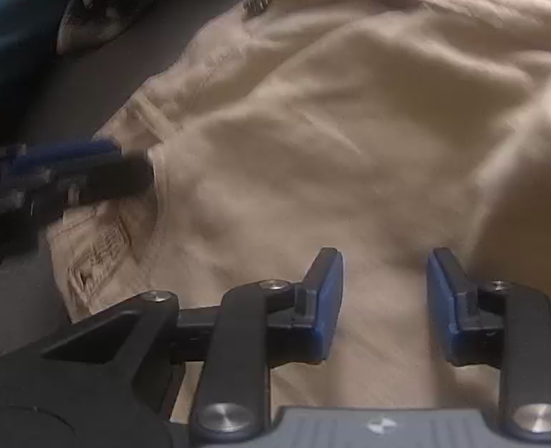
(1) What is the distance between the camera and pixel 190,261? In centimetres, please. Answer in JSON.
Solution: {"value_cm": 21.4}
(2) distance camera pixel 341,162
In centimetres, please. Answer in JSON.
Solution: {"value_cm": 18.7}
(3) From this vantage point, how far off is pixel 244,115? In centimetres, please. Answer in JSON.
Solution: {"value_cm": 22.1}
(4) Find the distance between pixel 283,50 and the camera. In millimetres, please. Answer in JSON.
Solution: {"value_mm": 228}
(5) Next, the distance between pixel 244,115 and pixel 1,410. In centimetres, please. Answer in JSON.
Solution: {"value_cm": 17.6}
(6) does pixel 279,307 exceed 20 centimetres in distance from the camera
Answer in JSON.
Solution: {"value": false}
